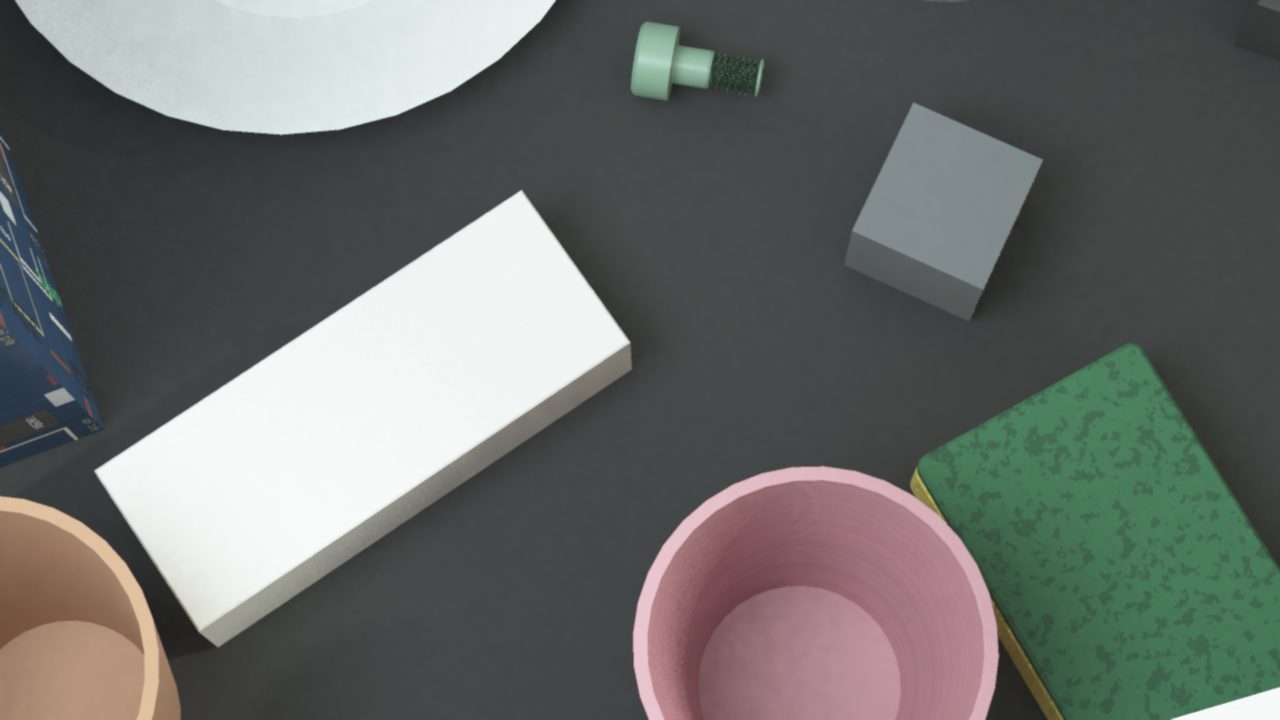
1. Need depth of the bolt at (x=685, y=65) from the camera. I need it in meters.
~0.652 m
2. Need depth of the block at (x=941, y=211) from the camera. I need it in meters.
~0.626 m
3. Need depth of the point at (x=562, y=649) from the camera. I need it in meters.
~0.630 m
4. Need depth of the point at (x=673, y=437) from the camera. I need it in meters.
~0.643 m
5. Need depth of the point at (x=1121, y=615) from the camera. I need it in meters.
~0.606 m
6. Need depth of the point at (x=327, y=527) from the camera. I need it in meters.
~0.610 m
